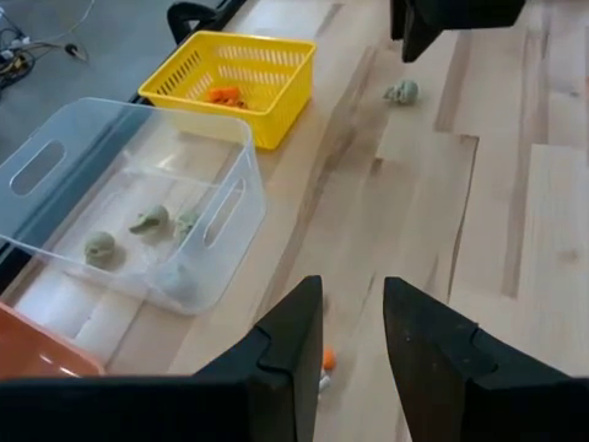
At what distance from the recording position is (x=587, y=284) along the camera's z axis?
0.847ft

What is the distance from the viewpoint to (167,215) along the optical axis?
0.357m

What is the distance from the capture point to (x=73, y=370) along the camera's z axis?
293 millimetres

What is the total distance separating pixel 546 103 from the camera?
36.2cm

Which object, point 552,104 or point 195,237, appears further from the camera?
point 552,104

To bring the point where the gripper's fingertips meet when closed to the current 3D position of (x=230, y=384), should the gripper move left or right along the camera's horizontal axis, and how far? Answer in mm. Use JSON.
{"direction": "left", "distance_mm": 22}

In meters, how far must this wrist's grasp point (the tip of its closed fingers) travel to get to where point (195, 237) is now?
0.166

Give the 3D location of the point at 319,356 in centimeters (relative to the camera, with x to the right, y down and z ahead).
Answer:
(0.6, 3.1, 9.1)

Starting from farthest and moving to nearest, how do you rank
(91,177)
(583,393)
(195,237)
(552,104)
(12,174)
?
(91,177) > (552,104) > (12,174) > (195,237) > (583,393)

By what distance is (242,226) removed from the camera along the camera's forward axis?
314 millimetres

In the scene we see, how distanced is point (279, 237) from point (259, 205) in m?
0.031

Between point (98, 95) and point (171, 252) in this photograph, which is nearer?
point (171, 252)

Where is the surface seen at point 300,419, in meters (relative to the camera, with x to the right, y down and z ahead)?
(0.001, 0.033, 0.065)

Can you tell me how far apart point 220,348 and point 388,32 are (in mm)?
412

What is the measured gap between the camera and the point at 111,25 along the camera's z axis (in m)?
2.692

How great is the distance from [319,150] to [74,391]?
0.360 meters

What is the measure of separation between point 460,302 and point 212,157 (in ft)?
0.881

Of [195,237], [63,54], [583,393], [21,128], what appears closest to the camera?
[583,393]

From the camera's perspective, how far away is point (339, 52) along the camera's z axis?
476 mm

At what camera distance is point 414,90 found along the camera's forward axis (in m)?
0.396

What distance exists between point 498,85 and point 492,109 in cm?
3.9

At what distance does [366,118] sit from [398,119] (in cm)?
3.2

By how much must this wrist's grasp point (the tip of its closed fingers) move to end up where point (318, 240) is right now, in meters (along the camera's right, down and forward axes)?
(0.003, -0.005, 0.216)

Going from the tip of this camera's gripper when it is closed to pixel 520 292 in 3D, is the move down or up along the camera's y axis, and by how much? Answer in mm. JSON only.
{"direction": "down", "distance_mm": 30}

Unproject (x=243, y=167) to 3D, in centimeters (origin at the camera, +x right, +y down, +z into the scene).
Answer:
(-3.6, -3.9, 29.1)

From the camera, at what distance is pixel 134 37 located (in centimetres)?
252.4

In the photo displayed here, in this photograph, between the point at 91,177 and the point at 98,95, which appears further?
the point at 98,95
